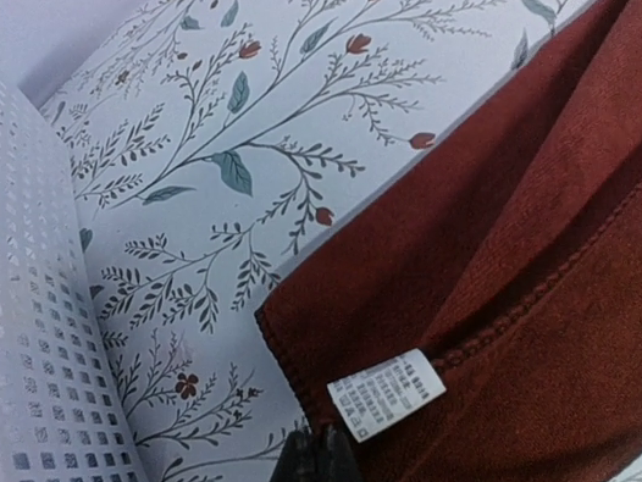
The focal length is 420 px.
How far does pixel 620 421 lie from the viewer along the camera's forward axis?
0.117m

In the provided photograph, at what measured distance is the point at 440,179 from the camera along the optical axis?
0.562 ft

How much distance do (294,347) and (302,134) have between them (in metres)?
0.105

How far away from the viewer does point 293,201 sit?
198 millimetres

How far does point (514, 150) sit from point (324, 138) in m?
0.091

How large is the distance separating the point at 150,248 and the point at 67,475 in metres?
0.134

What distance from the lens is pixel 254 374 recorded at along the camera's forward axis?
0.180 meters

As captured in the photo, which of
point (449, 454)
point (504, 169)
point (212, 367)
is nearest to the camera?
point (449, 454)

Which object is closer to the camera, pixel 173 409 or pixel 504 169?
pixel 504 169

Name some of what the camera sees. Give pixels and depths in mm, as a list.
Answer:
- white care label (386, 394): 97 mm
- towel (538, 291): 132 mm

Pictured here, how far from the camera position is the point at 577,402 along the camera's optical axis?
0.125 metres

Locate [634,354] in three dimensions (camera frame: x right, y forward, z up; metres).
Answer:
(0.116, 0.121, -0.042)

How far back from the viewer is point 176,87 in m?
0.260

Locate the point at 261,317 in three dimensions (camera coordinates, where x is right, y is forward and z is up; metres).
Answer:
(-0.026, 0.183, -0.034)

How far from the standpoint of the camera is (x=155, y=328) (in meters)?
0.208

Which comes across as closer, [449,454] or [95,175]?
[449,454]

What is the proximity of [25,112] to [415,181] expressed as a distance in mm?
255

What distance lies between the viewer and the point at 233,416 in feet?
0.582
